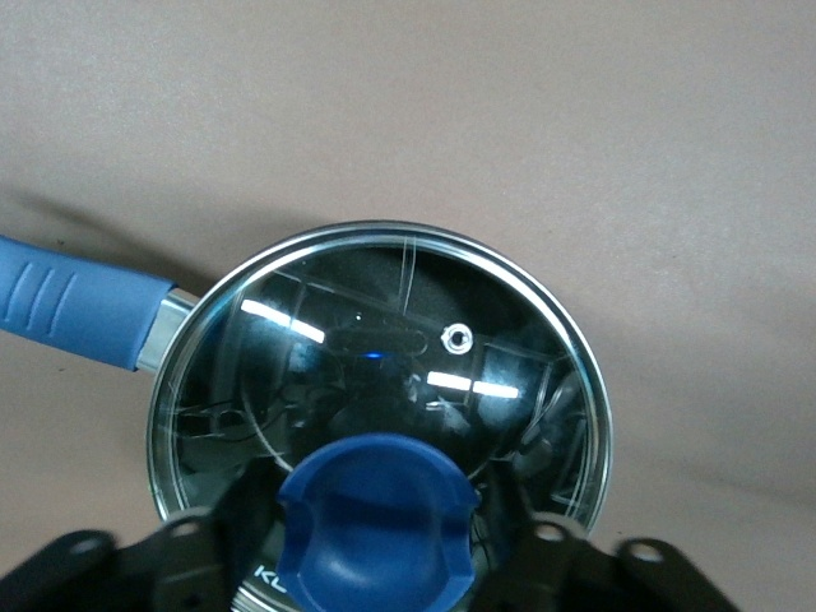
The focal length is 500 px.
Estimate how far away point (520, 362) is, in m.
0.180
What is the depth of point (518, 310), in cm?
17.6
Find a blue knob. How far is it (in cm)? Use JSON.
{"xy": [378, 509], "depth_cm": 14.2}
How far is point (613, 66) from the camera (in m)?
0.241
